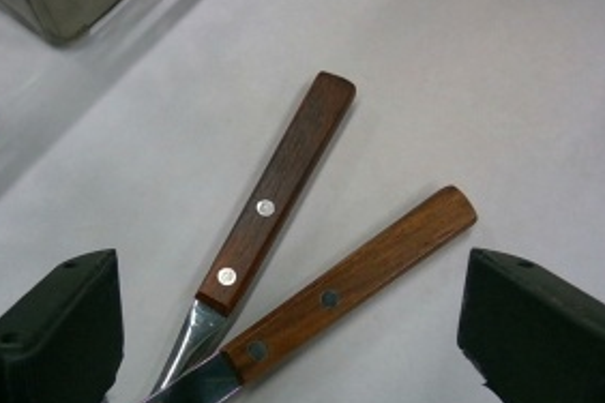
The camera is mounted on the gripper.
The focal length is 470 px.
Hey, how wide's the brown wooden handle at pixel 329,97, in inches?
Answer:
roughly 0.6 in
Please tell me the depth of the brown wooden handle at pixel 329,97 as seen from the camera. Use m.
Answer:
roughly 0.171 m
